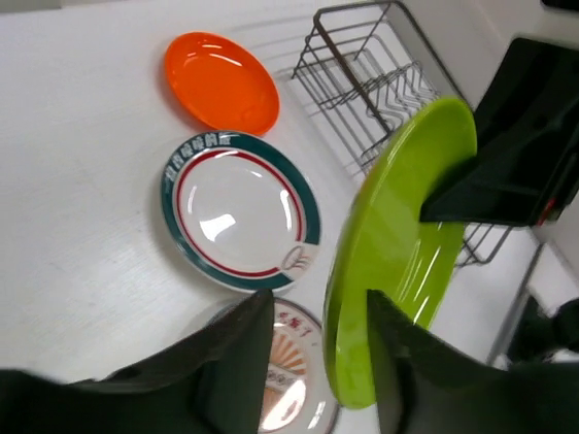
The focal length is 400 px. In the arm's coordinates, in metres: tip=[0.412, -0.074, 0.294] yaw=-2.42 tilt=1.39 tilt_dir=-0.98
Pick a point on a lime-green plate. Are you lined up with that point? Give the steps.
Lime-green plate: pixel (389, 253)
Going straight down, the gripper lands at: (316, 297)
Gap right in the image ~ 0.055 m
Gap up in the image ~ 0.040 m
Image right, in the arm's axes = (cos(yaw), sin(yaw)) = (cos(-2.42), sin(-2.42)) = (-0.751, -0.661)
Image up, in the arm's axes = (-sin(yaw), cos(yaw)) = (0.661, -0.751)
Move = gap right * image right + gap up * image up = 0.055 * (-0.751, -0.661) + 0.040 * (0.661, -0.751) = (-0.015, -0.066) m
New position = tip + move = (0.412, -0.074) + (-0.015, -0.066) = (0.397, -0.140) m
Length of the move = sqrt((-0.015)**2 + (-0.066)**2) = 0.068 m
Lined up (within 0.02 m)? 0.068 >= 0.02, so no
